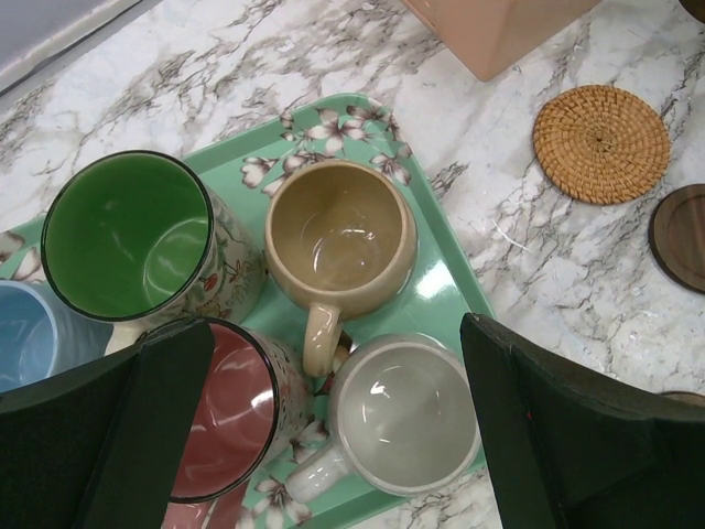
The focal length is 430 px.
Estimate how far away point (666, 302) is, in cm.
32.2
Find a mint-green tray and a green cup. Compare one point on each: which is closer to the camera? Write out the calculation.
Mint-green tray: at (348, 126), depth ≈ 37.1 cm
Green cup: at (145, 250), depth ≈ 32.7 cm
Depths: 32.7 < 37.1
Closer to the camera: green cup
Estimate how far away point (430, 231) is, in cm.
34.3
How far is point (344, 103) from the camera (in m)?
0.365
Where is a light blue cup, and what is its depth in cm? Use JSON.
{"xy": [30, 352], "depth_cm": 33.0}
